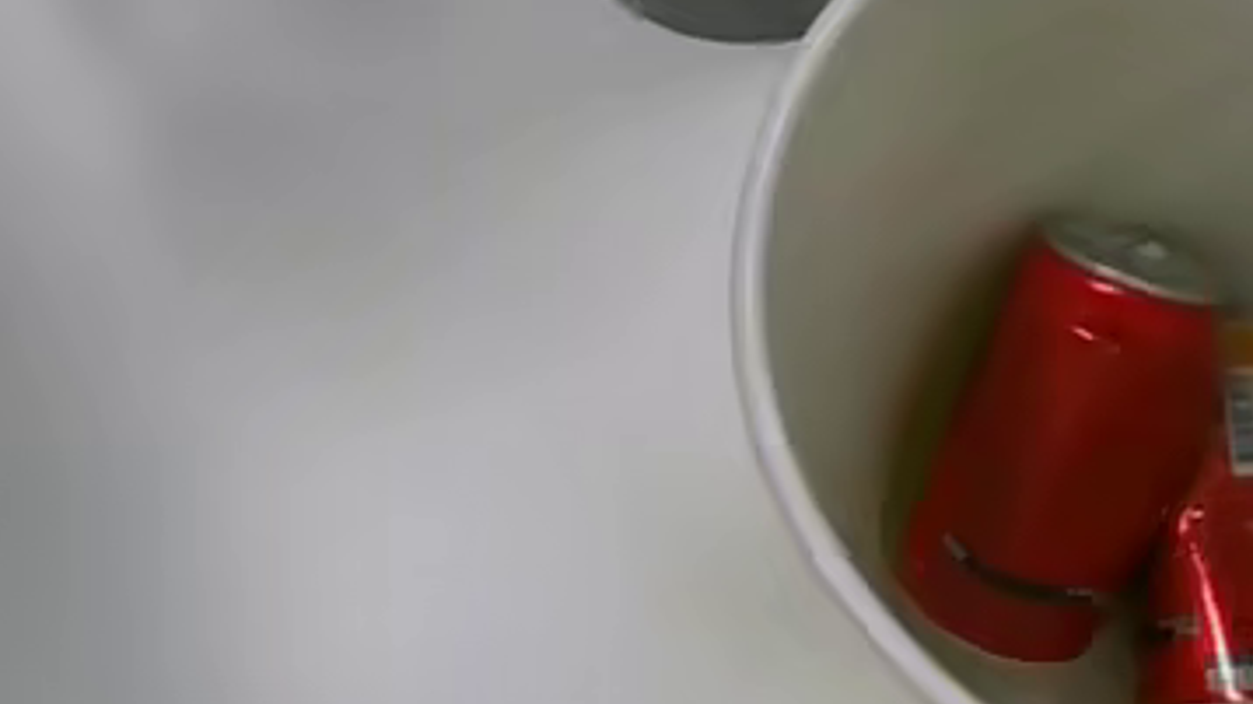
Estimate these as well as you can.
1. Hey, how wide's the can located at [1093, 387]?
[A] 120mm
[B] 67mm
B
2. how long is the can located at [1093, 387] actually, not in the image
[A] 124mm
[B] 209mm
A
